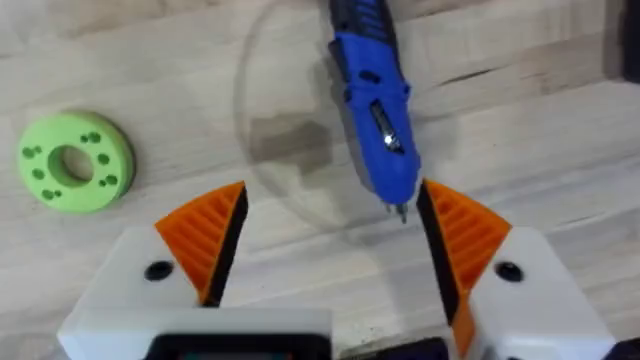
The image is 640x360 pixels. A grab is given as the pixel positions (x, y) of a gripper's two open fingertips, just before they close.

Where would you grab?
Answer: [[46, 104], [81, 157]]

